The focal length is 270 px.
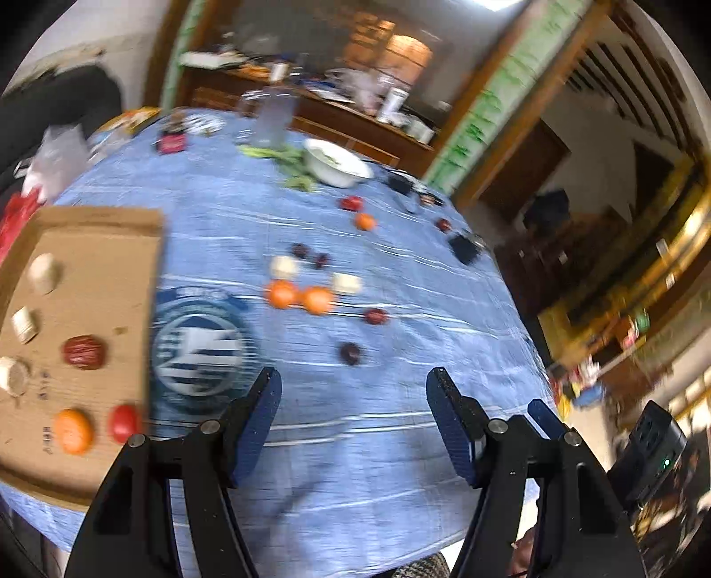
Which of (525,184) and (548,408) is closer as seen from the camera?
(548,408)

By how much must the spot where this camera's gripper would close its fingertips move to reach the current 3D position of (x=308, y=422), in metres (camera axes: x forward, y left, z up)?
(0.094, 0.041, -0.075)

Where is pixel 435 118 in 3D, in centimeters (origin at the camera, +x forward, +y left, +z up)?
(99.9, -36.7, 82.0)

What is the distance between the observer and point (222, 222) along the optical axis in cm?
33.0

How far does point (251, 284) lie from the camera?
0.29m

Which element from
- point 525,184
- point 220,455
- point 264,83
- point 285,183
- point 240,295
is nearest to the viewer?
point 220,455

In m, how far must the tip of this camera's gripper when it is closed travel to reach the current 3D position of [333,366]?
0.15

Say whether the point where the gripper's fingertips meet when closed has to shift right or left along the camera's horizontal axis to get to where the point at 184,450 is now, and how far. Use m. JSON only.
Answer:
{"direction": "left", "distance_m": 0.049}

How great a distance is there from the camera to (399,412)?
0.27 meters

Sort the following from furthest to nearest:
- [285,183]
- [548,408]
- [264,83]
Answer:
[264,83], [285,183], [548,408]

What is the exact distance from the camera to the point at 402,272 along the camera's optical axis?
449 mm

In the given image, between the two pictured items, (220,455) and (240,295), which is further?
(240,295)

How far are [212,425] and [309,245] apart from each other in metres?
0.33

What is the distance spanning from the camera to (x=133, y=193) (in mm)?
268

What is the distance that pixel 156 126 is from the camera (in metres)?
0.40

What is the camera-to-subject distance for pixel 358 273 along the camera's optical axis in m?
0.38

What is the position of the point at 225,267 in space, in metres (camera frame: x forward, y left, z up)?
(0.292, 0.149, 0.037)

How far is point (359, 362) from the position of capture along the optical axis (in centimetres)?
29.3

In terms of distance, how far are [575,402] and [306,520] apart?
8.360ft

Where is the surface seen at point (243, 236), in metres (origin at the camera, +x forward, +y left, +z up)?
(0.334, 0.146, 0.083)

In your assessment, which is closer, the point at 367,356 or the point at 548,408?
the point at 548,408

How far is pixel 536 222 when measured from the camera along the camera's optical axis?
8.637 ft

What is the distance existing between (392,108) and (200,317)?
3.427 ft

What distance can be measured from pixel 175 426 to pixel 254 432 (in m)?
0.15

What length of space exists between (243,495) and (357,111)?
3.782 feet

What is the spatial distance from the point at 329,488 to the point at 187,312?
0.21m

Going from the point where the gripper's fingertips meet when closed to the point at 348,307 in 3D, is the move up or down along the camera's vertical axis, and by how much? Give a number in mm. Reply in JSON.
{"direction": "up", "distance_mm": 24}
